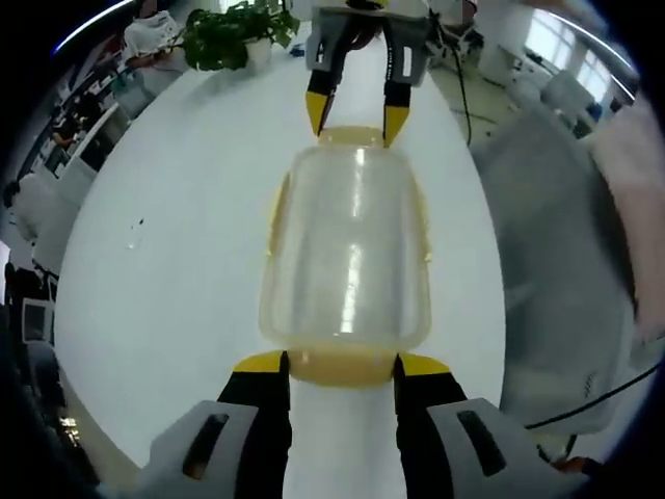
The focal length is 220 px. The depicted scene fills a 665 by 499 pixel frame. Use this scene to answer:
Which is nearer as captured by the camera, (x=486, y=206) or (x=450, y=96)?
(x=486, y=206)

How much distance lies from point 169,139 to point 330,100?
49.0cm

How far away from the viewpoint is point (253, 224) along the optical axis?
0.267 metres

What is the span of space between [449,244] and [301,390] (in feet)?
0.782

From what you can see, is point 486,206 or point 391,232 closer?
point 391,232

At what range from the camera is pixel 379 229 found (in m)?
0.212

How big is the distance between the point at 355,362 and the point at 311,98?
205mm

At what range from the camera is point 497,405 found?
166 millimetres

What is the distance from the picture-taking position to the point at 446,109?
1.201ft

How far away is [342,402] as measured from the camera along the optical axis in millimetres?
186

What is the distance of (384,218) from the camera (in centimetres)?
21.6

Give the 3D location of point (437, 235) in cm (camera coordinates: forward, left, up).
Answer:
(25.5, -12.3, 1.8)

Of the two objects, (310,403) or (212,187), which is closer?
(310,403)

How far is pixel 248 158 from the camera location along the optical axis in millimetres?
316

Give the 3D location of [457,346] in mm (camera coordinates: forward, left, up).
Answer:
(203, -132, -108)

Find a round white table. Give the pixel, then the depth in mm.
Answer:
(157, 303), 228 mm

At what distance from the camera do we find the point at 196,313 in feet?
0.734

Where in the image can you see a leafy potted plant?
[234,37]

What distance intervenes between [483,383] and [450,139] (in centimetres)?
38.3
